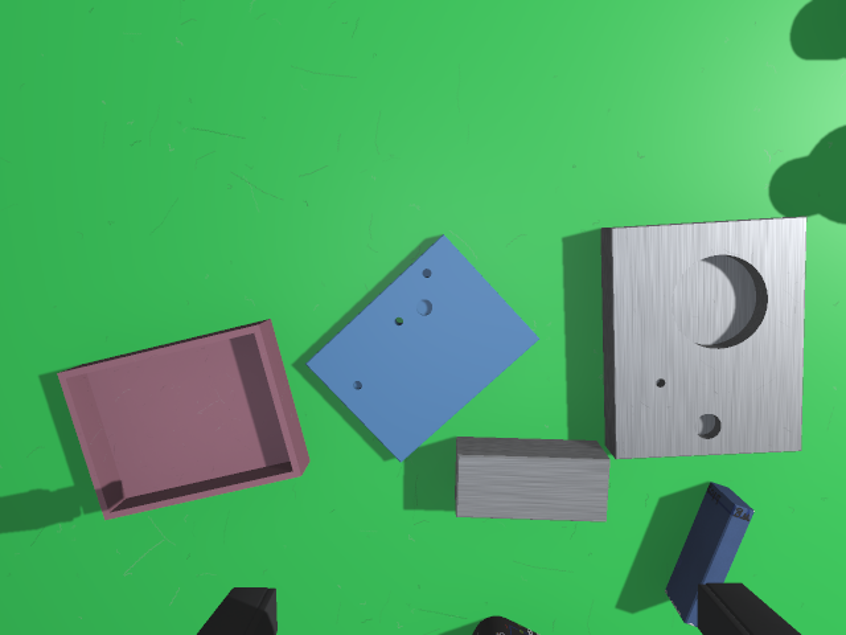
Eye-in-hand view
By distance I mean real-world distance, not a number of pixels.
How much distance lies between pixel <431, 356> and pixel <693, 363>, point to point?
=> About 14 cm.
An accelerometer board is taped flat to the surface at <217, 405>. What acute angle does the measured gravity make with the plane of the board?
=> About 90°.
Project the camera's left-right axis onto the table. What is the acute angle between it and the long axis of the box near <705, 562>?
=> About 72°.
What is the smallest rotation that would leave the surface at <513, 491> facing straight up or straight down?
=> About 0°.
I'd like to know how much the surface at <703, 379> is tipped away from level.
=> About 0°.
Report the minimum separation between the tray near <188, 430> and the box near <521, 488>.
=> About 8 cm.
